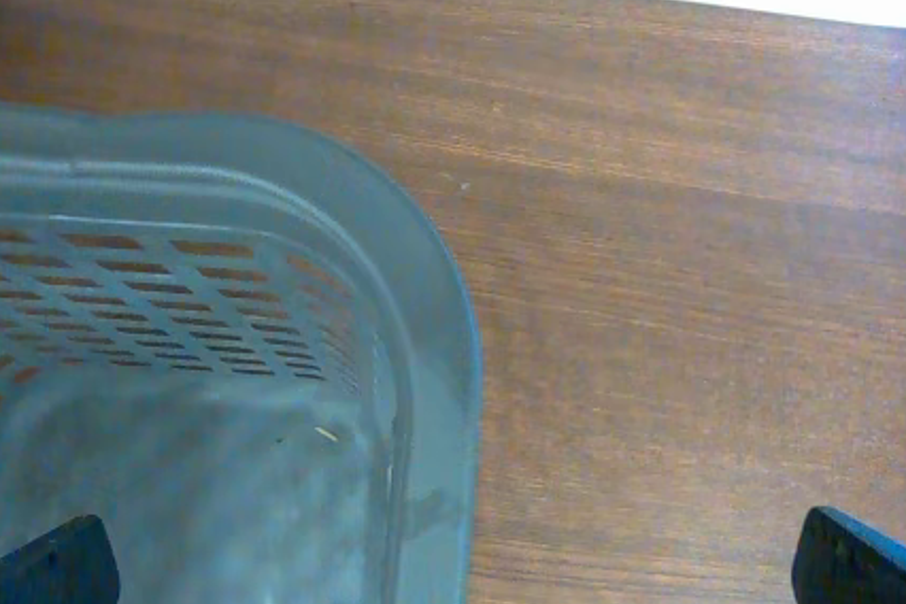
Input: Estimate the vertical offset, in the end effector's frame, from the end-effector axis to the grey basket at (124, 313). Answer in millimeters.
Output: Down 65 millimeters.
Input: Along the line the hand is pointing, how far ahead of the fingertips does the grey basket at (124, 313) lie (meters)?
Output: 0.203 meters.
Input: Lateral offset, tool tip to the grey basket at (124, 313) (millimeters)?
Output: Left 150 millimeters.
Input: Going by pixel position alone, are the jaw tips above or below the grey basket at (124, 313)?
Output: Below.
